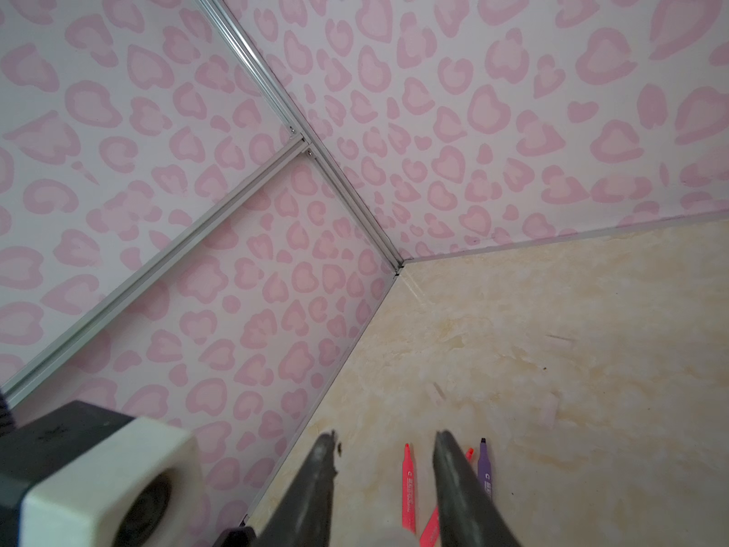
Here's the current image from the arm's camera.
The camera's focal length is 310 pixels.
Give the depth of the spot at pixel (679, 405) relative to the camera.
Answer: 11 in
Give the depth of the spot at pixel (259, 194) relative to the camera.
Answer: 27 in
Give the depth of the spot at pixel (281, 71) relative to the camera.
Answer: 27 in
